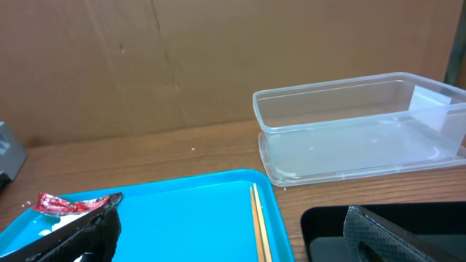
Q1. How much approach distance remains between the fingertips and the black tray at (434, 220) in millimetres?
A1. 122 mm

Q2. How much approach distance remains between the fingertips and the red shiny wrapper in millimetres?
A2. 211 mm

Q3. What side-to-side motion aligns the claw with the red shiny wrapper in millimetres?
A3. 280 mm to the left

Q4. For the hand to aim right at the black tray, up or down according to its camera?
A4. Down

